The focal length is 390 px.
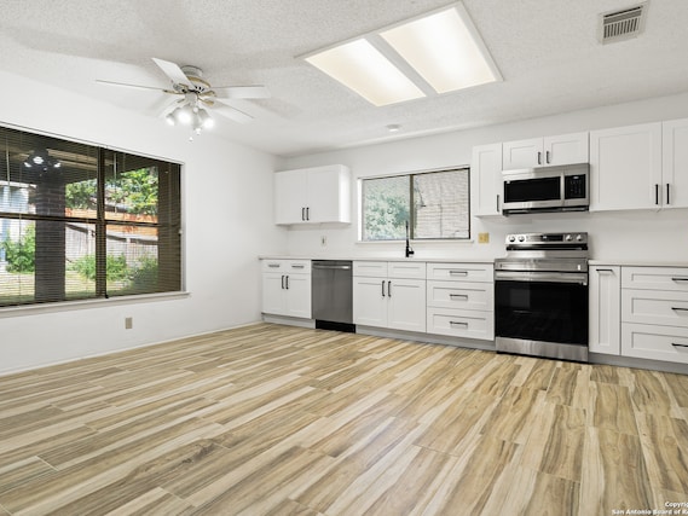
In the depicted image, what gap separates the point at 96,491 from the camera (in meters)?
1.56

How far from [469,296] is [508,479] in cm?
254

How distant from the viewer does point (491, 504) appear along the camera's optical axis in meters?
1.54

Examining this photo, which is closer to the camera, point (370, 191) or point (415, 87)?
point (415, 87)

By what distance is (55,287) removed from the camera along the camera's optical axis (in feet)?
11.3

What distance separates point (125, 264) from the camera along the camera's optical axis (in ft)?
13.2

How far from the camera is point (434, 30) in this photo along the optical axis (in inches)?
105

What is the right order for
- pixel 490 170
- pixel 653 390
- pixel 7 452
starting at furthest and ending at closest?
pixel 490 170 → pixel 653 390 → pixel 7 452

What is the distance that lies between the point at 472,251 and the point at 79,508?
4180 mm

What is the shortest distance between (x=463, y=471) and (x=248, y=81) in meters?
3.20

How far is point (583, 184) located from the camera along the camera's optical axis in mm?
3786

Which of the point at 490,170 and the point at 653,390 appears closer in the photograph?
the point at 653,390

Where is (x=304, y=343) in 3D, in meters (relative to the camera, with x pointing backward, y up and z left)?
(-4.22, -0.92, 0.43)

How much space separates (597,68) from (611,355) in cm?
242

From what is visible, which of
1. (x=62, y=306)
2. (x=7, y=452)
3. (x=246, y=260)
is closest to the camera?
(x=7, y=452)

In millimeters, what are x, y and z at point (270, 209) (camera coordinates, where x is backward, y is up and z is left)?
(-5782, 717, 1096)

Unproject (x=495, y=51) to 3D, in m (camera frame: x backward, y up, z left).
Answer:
(-2.88, 1.49, -1.09)

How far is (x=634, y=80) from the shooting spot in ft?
11.2

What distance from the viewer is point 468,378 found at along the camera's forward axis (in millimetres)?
3117

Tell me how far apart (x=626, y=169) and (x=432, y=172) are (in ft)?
6.51

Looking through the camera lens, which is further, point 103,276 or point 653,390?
point 103,276

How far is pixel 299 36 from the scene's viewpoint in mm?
2648

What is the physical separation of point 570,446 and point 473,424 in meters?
0.47
